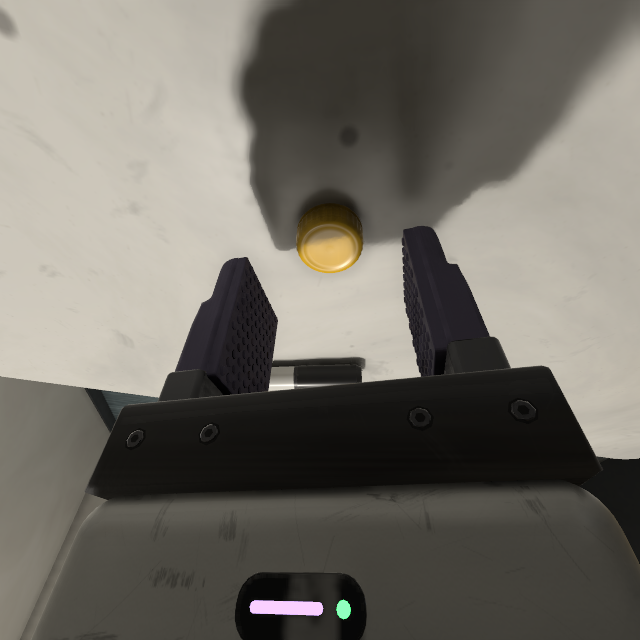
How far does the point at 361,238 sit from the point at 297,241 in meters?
0.029

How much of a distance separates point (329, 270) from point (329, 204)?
0.030m

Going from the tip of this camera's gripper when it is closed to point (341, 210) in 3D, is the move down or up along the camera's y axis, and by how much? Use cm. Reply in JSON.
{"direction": "up", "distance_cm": 3.2}

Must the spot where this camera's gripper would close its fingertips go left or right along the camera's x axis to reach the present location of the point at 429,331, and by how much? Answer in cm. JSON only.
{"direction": "right", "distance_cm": 2.3}

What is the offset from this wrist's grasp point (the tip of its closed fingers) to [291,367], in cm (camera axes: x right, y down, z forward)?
(-2.6, 5.1, 10.9)

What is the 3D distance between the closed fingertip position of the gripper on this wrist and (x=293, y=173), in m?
0.048

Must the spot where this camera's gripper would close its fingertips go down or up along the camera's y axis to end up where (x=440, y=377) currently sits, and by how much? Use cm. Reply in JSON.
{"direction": "down", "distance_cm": 2.8}

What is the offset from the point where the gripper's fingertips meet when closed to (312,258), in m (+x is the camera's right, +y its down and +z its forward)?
(-0.008, -0.013, 0.021)

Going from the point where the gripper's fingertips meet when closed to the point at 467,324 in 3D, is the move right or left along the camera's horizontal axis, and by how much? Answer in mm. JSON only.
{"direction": "right", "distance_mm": 32}

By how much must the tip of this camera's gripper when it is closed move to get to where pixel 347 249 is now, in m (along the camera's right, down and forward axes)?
(0.008, -0.016, 0.017)

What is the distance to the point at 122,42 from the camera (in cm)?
10.3

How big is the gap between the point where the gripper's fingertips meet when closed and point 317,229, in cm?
2.6

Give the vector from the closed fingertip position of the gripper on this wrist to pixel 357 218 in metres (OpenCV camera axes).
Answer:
(0.012, -0.031, 0.017)

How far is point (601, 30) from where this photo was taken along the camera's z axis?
9.9 cm

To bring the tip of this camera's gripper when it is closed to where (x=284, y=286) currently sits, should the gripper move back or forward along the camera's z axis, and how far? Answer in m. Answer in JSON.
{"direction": "forward", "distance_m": 0.053}

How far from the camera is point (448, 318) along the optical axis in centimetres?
8.1

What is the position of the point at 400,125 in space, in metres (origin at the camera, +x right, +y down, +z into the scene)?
(0.030, -0.072, 0.120)

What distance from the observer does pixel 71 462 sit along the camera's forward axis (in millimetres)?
1674

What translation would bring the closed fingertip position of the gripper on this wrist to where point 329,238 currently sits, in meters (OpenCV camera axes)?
(0.000, -0.020, 0.013)

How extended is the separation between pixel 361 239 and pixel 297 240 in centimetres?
2.9
